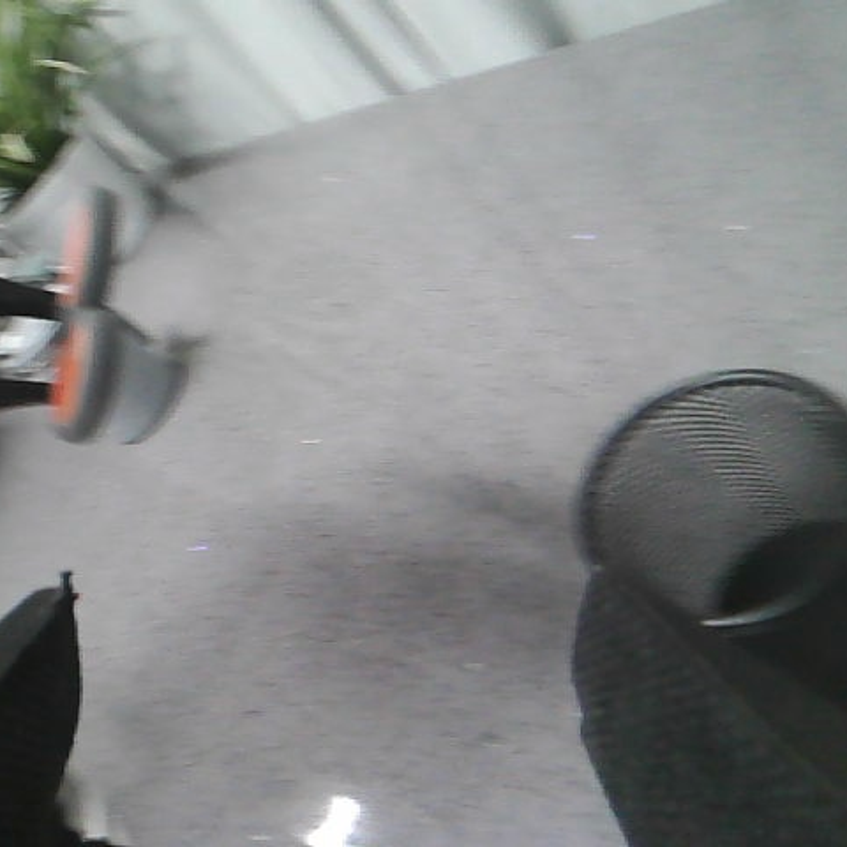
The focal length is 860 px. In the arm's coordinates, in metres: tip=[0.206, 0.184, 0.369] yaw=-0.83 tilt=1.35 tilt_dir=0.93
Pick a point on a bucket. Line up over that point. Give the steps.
Bucket: at (740, 503)
Spot straight below the gripper: below the picture
Error right in the picture ≈ 0.033 m
Error up in the picture ≈ 0.161 m
Picture right, in the arm's axes = (cos(yaw), sin(yaw)) = (cos(-0.83), sin(-0.83)) = (0.675, -0.738)
Picture up, in the arm's axes = (-sin(yaw), cos(yaw)) = (0.738, 0.675)
Move = error right · picture right + error up · picture up = 0.033 · (0.675, -0.738) + 0.161 · (0.738, 0.675) = (0.141, 0.084) m
Goal = tip + move = (0.206, 0.184) + (0.141, 0.084) = (0.347, 0.268) m
Distance to move = √(0.141² + 0.084²) = 0.164 m
Already lined up (within 0.02 m)? 0.164 ≥ 0.02, so no
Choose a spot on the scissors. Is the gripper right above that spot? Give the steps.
Scissors: at (101, 346)
Spot straight below the gripper: below the picture
Error right in the picture ≈ -0.103 m
Error up in the picture ≈ 0.178 m
Picture right, in the arm's axes = (cos(yaw), sin(yaw)) = (cos(-0.83), sin(-0.83)) = (0.675, -0.738)
Picture up, in the arm's axes = (-sin(yaw), cos(yaw)) = (0.738, 0.675)
Move = error right · picture right + error up · picture up = -0.103 · (0.675, -0.738) + 0.178 · (0.738, 0.675) = (0.062, 0.196) m
Goal = tip + move = (0.206, 0.184) + (0.062, 0.196) = (0.268, 0.380) m
Distance to move = √(0.062² + 0.196²) = 0.206 m
Lined up (within 0.02 m)? 0.206 ≥ 0.02, so no
